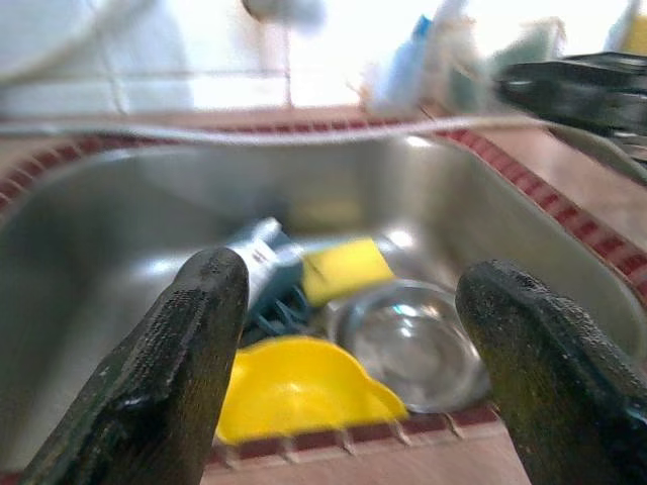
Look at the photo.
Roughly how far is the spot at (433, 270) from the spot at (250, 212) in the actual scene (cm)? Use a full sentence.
The Euclidean distance from the spot at (433, 270) to the spot at (250, 212) measures 21.3 cm.
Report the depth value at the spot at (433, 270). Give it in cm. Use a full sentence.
The estimated depth of the spot at (433, 270) from the camera is 45.0 cm.
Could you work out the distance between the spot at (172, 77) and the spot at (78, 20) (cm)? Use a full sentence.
The direct distance between the spot at (172, 77) and the spot at (78, 20) works out to 9.6 cm.
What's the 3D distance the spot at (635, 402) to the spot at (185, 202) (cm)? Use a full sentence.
The vector from the spot at (635, 402) to the spot at (185, 202) has a length of 42.3 cm.
